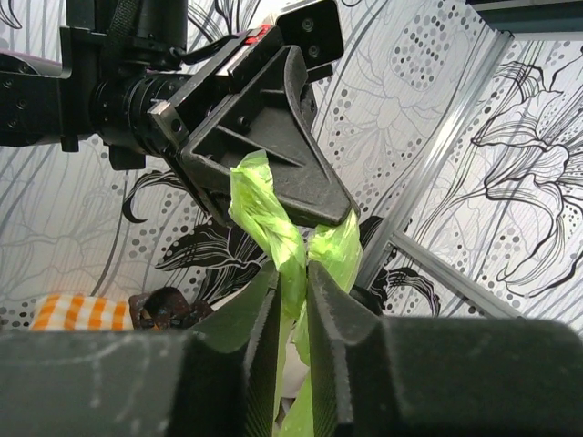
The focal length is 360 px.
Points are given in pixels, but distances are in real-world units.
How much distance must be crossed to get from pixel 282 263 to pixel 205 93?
10.9 centimetres

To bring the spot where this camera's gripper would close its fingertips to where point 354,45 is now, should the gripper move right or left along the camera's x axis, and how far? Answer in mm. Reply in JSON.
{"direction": "right", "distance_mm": 121}

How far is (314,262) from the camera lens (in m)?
0.138

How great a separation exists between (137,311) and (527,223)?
779 mm

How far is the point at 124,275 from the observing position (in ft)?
2.358

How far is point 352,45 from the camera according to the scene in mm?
686

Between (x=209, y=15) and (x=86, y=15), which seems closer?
(x=86, y=15)

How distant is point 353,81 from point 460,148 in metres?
0.319

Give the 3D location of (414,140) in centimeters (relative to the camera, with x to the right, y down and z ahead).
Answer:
(29.5, -20.0, 85.2)

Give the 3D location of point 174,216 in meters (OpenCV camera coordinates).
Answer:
(-0.236, -0.015, 0.706)

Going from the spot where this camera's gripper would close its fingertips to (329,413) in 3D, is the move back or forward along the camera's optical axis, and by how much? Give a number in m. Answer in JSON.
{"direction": "back", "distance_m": 0.085}

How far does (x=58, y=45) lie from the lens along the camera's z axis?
1.679 feet

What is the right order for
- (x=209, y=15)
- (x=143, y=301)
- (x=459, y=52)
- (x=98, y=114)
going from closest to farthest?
(x=98, y=114) < (x=209, y=15) < (x=143, y=301) < (x=459, y=52)

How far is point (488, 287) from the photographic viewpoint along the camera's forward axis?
702mm

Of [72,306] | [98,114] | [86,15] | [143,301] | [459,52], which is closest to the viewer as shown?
[86,15]

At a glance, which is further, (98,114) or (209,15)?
(209,15)

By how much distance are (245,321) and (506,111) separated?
881mm

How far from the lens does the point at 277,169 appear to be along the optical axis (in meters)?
0.166

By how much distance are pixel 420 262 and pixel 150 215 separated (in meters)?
0.609

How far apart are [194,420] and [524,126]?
2.883 feet

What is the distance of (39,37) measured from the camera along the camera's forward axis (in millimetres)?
500

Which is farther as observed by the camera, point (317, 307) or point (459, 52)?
point (459, 52)

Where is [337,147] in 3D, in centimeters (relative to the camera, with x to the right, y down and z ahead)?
(9.8, -16.8, 77.7)

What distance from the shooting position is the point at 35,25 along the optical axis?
0.492 metres

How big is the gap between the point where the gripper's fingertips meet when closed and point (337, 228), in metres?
0.025

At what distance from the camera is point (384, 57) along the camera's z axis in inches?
28.53

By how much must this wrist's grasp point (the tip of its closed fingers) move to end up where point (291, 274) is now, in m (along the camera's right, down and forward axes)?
(-0.001, 0.001, -0.015)
